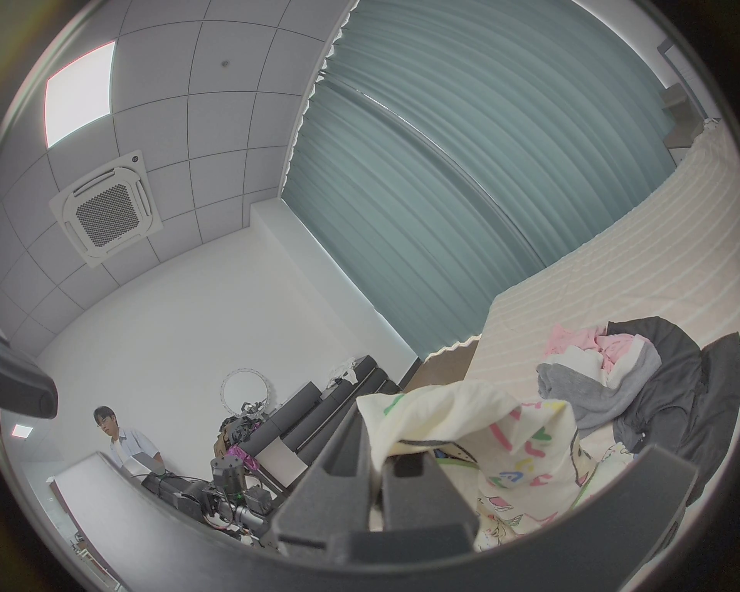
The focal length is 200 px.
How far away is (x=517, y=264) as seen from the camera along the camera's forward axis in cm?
122.1

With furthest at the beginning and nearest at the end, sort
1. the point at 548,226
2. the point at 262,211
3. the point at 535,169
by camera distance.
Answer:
the point at 262,211 > the point at 548,226 > the point at 535,169

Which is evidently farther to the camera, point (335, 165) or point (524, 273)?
point (335, 165)

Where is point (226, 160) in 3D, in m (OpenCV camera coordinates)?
(-1.430, -1.349, 1.479)

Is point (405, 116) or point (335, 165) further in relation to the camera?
point (335, 165)

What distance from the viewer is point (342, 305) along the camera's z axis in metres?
2.18

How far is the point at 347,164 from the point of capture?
1.66 meters

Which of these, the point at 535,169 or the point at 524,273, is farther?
the point at 524,273

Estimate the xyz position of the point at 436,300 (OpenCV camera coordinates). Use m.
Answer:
(0.632, 0.042, 1.839)

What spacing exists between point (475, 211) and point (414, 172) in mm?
541

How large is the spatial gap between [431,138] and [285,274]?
6.954 feet

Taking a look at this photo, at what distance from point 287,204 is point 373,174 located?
1496 mm

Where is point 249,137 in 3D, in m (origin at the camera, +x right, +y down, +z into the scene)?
(-1.185, -1.564, 1.449)

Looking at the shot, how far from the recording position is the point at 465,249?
1429 millimetres

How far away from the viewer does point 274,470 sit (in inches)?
54.82

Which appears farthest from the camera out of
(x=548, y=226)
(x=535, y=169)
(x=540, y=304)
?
(x=548, y=226)

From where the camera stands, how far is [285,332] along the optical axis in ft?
6.93

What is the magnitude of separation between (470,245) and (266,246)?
2369 millimetres

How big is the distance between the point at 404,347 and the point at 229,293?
7.018 ft

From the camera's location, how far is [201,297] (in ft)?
5.99

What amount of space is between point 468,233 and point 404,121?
0.97 metres

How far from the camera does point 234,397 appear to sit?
1.56m

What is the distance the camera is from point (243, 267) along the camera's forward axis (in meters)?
2.22
